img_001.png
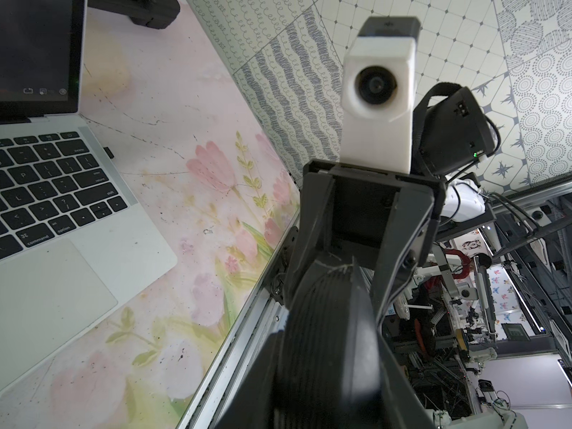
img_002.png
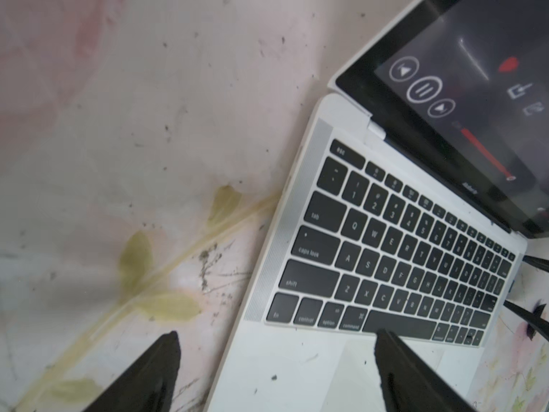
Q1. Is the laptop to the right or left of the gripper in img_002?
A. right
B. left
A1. A

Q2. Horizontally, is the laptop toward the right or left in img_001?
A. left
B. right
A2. A

